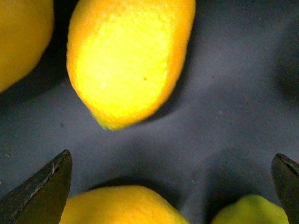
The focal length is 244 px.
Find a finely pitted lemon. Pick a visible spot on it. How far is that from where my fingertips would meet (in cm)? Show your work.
Where the fingertips would meet: pixel (171, 160), depth ≈ 10.0 cm
Finely pitted lemon: pixel (130, 42), depth ≈ 9.5 cm
Ahead = object depth - fingertip depth = 9.5 - 10.0 = -0.5 cm
Right of the fingertips ≈ -1.6 cm
Down from the fingertips ≈ -4.7 cm
Straight-line distance = √(ahead² + right² + down²) = √((-0.5)² + (-1.6)² + (-4.7)²) = 5.0 cm
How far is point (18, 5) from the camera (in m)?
0.107
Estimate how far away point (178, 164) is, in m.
0.144
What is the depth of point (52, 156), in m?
0.153
